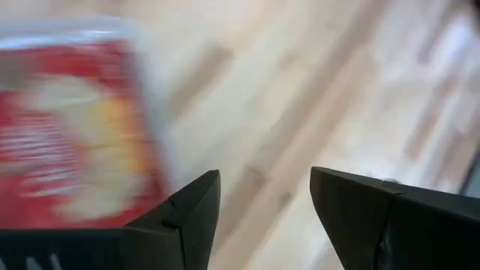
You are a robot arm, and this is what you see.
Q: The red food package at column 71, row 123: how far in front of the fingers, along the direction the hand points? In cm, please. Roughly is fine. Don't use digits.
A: Fourteen centimetres.
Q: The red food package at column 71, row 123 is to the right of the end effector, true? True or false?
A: False.
